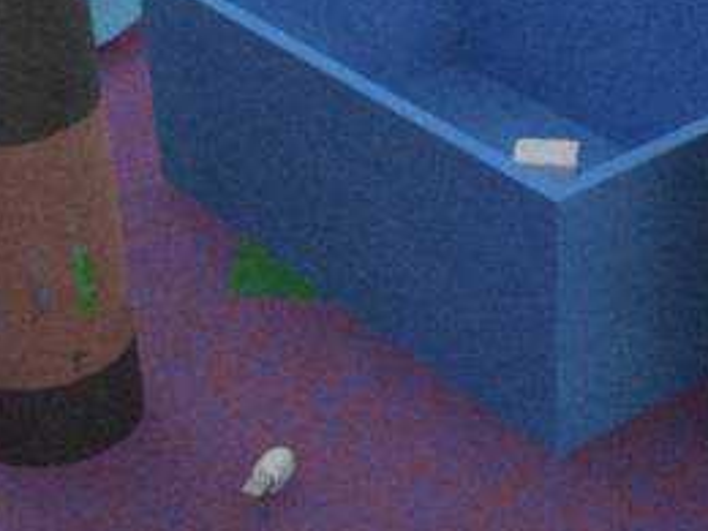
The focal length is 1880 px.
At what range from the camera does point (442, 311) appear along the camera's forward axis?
79.0 cm

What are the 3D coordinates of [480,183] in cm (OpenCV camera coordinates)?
(4.9, -3.2, 73.1)

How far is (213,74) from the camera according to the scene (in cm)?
87.8

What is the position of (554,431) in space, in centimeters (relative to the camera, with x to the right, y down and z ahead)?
(8.0, 6.6, 75.5)

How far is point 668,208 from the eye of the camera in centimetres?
73.8

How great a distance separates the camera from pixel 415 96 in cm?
102.0

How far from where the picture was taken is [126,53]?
1094 mm

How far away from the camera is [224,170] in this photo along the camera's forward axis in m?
0.906

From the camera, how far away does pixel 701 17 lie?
0.878 metres

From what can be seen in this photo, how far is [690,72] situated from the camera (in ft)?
2.947

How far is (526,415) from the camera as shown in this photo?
0.767 m

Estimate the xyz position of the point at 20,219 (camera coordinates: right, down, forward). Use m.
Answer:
(-0.126, -0.017, 0.709)
